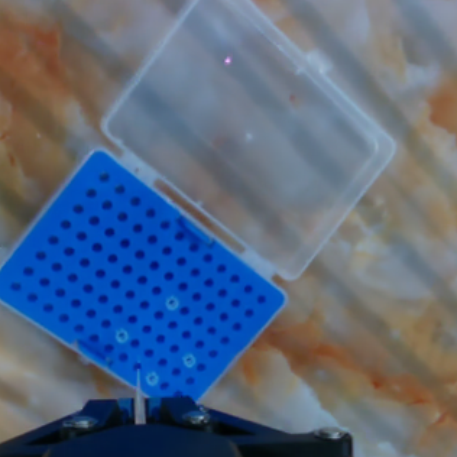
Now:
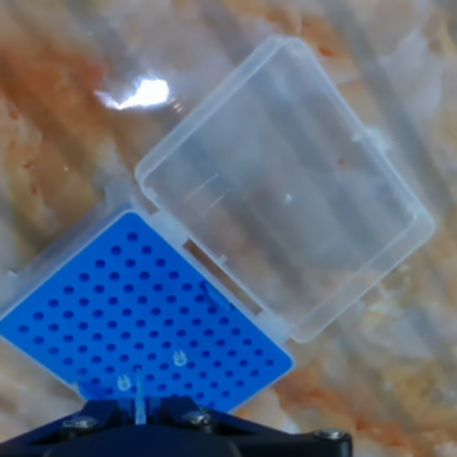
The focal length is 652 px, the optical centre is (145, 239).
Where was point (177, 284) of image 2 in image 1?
[155, 222]
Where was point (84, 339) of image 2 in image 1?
[76, 292]
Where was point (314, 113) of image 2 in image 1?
[256, 54]
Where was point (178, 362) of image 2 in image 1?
[170, 305]
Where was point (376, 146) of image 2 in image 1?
[320, 73]
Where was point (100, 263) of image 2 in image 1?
[78, 209]
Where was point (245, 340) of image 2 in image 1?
[232, 277]
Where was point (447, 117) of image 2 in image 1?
[381, 43]
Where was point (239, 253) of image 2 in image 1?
[216, 203]
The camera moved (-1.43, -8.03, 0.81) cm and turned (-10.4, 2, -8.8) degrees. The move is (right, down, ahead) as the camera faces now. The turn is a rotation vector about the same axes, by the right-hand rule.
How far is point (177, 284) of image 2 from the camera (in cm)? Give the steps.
Match in image 1: (155, 222)
Lens distortion: small
With the camera's turn undone = (155, 222) rotated by (10.4, -2, 8.8) degrees = (144, 102)
Shift in y = 102 - 284 = -182 px
Pixels from centre = 102 - 239 = -137 px
Depth = (focal length * move down - pixels from centre * move ahead) / shift = (652 * (-8.03) - (-137) * 0.81) / (-182) = (-5235.56 - (-110.97)) / (-182) = -5124.59 / (-182) = 28.2 cm
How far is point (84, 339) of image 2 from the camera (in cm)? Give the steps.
Match in image 1: (76, 292)
Lens distortion: small
With the camera's turn undone = (76, 292) rotated by (10.4, -2, 8.8) degrees = (54, 161)
Shift in y = 161 - 339 = -178 px
Pixels from centre = 161 - 239 = -78 px
Depth = (focal length * move down - pixels from centre * move ahead) / shift = (652 * (-8.03) - (-78) * 0.81) / (-178) = (-5235.56 - (-63.18)) / (-178) = -5172.38 / (-178) = 29.1 cm
